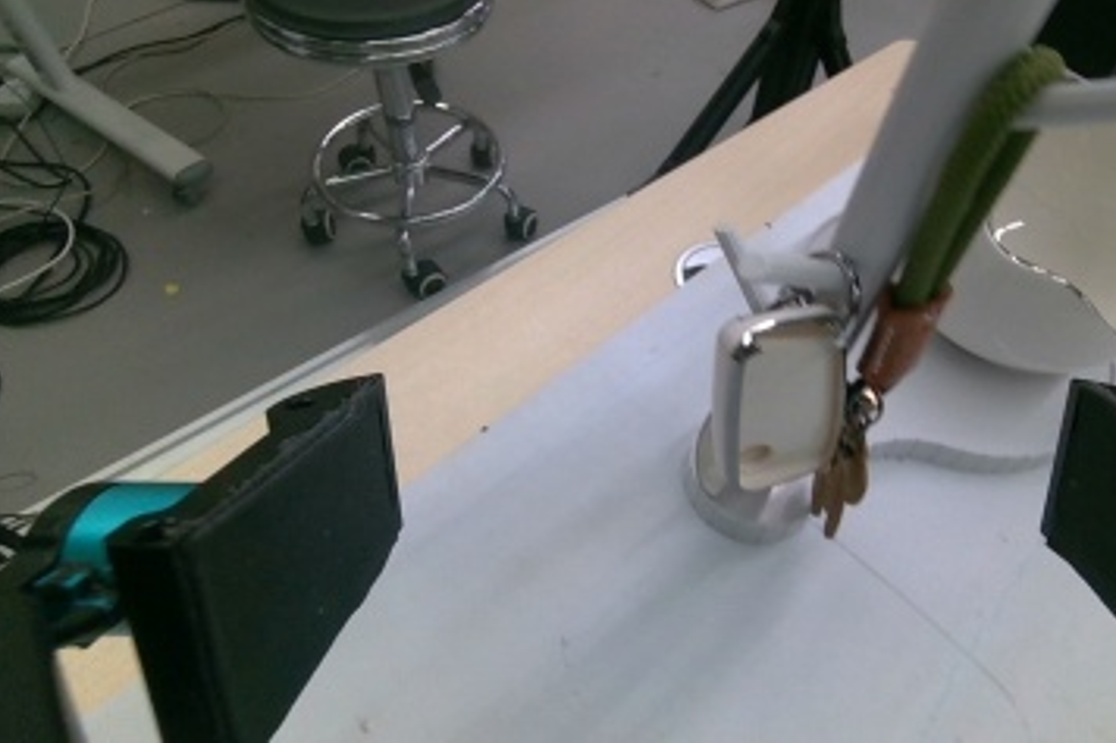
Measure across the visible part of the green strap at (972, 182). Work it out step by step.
Actual size ≈ 6.2 cm
Endpoints: (911, 305), (1040, 47)
Size in the image = √((1040 − 911)² + (305 − 47)²) = 288 px
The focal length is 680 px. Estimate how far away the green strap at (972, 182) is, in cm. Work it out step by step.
Distance from the camera = focal length × actual size ÷ size in the image = 680 × 6.2 ÷ 288 = 14.6 cm
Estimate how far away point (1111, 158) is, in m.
0.32
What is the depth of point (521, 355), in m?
0.34
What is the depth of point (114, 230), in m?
1.14
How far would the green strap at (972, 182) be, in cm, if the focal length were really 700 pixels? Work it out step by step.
Distance from the camera = focal length × actual size ÷ size in the image = 700 × 6.2 ÷ 288 = 15.1 cm
